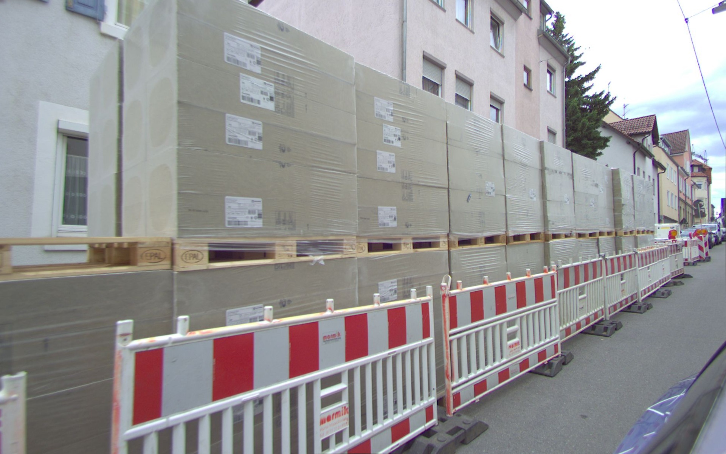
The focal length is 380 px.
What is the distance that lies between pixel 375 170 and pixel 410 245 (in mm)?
672

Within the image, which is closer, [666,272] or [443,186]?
[443,186]

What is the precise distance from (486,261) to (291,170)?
2520mm

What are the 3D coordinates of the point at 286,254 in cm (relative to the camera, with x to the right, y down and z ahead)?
(-52, 22, 271)

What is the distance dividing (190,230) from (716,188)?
98028mm

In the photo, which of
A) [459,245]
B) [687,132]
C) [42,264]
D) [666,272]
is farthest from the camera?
[687,132]

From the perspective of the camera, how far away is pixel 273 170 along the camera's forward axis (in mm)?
2122

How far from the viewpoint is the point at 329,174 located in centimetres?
241

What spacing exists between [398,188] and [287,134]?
3.59ft

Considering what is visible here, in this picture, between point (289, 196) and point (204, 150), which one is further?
point (289, 196)

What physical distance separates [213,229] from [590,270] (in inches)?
211

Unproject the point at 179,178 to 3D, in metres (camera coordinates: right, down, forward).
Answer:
(-0.82, -0.19, 1.72)

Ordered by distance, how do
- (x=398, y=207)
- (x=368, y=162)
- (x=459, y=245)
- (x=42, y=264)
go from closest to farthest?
(x=42, y=264) → (x=368, y=162) → (x=398, y=207) → (x=459, y=245)

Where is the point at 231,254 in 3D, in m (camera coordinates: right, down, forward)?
(-0.80, 0.19, 2.37)

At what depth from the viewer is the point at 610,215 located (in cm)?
742

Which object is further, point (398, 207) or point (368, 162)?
point (398, 207)

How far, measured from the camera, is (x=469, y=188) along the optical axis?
3.71m

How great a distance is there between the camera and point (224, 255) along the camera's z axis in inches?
97.3

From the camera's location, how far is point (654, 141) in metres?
32.1

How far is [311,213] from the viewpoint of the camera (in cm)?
229

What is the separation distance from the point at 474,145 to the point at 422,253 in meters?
1.35

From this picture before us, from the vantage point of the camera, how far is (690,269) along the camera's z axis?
13.2 m

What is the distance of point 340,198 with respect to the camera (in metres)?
2.47
